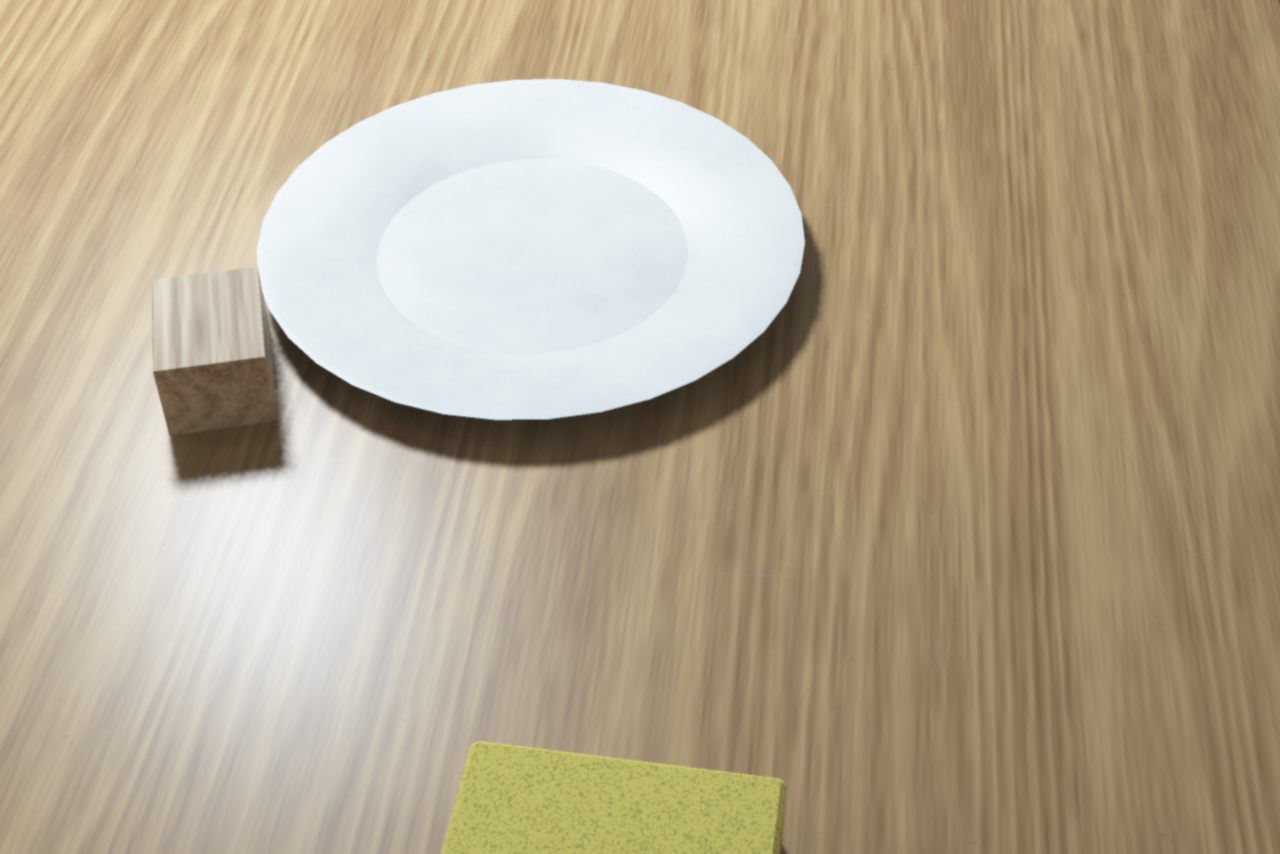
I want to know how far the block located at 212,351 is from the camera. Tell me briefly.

Looks like 765 mm.

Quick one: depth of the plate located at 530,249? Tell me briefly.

864 mm from the camera.

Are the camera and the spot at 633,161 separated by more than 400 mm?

yep

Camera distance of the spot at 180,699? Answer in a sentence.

Its depth is about 682 mm.

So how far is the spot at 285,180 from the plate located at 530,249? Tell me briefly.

137 mm or so.

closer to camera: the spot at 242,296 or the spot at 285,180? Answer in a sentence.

The nearer one is the spot at 242,296.

